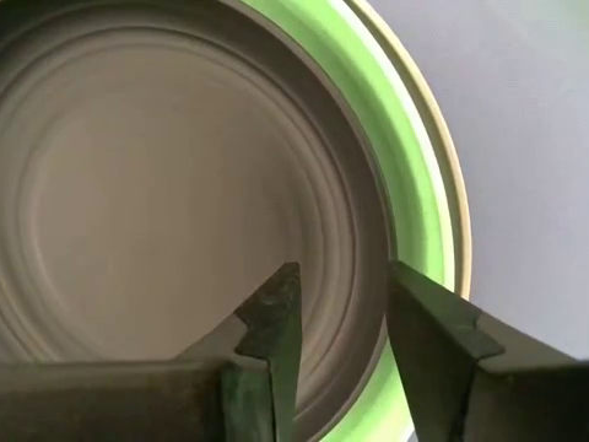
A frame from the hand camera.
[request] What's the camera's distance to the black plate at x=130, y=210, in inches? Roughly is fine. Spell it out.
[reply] Six inches
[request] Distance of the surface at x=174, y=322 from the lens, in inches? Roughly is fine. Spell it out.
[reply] Seven inches
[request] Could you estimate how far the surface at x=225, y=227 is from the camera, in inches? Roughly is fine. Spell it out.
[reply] Six inches
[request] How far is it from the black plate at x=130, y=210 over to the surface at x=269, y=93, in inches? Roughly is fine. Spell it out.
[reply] Three inches
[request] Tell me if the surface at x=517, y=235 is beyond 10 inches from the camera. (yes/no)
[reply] No
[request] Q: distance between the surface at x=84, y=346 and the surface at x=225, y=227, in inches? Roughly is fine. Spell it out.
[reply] Three inches
